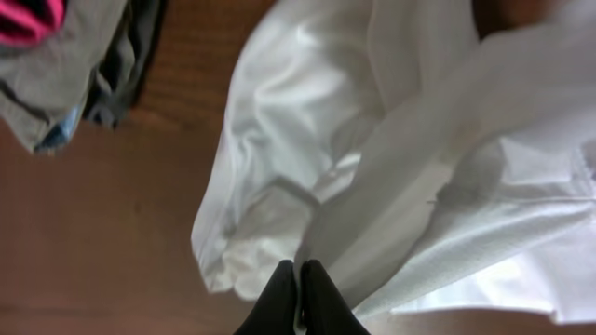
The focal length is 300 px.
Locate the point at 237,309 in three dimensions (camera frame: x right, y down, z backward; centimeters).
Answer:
(-5.7, 12.8, -27.1)

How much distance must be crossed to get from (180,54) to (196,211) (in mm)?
125

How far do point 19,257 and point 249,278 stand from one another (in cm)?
25.1

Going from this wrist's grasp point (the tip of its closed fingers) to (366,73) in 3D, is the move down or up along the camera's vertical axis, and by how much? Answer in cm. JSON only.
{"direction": "up", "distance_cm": 9.7}

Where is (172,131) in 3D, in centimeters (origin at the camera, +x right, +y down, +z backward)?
(-10.1, -2.8, -23.9)

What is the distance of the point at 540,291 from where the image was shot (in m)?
0.201

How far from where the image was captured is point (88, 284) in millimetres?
291

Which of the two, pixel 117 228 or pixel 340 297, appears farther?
pixel 117 228

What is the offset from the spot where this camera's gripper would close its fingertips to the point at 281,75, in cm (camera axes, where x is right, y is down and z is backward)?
(-1.2, -9.7, -11.5)

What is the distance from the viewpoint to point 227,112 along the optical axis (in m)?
0.208

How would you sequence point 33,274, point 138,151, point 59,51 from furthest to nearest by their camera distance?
point 33,274, point 138,151, point 59,51

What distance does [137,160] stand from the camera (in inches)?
9.85

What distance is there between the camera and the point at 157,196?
0.838 ft

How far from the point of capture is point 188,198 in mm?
251

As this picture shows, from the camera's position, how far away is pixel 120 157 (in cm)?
25.2

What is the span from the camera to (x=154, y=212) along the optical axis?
260mm

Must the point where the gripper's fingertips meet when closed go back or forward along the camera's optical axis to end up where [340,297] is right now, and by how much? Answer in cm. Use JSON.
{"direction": "back", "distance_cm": 2.7}

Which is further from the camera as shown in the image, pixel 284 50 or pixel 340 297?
pixel 284 50

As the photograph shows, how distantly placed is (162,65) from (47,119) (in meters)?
0.083

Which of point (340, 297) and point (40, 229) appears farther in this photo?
point (40, 229)

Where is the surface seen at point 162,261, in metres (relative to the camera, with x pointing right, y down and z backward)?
(-0.124, 0.084, -0.271)

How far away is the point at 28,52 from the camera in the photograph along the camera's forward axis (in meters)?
0.177

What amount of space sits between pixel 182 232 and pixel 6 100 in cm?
14.6

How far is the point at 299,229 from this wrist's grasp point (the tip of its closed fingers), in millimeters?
122

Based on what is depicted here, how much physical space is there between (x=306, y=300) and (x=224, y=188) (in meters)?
0.176

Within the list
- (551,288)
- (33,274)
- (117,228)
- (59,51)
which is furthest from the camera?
(33,274)

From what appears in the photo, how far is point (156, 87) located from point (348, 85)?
146mm
